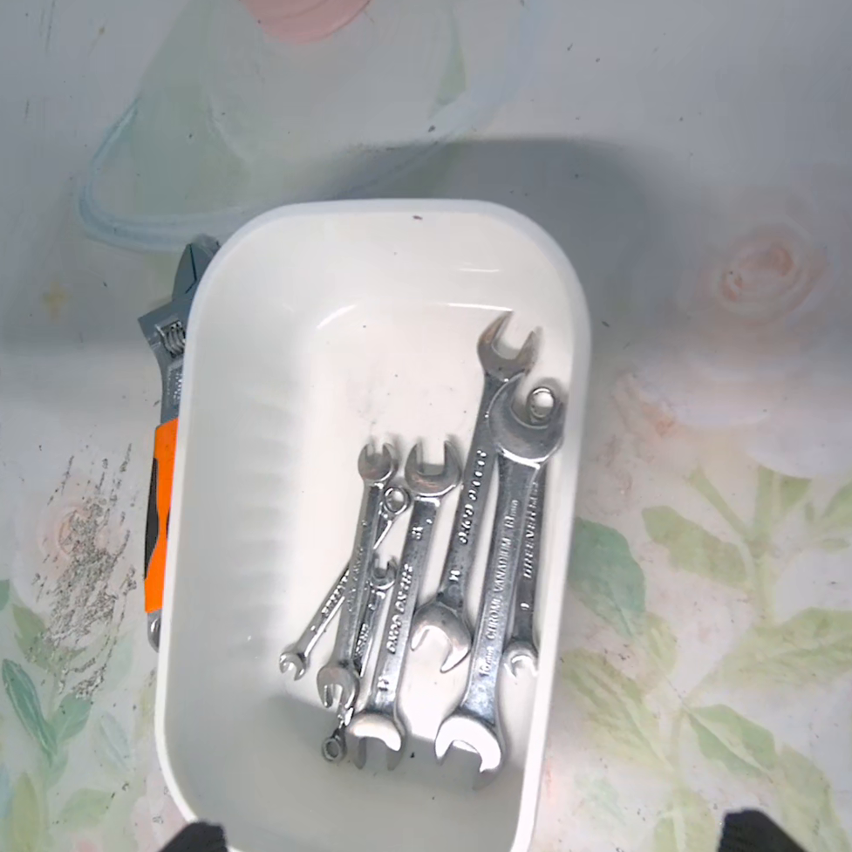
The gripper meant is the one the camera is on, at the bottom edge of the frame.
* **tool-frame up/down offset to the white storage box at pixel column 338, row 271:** Up: 5.4 centimetres.
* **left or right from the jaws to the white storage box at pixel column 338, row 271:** Left.
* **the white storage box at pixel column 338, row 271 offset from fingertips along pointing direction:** 22.1 centimetres.
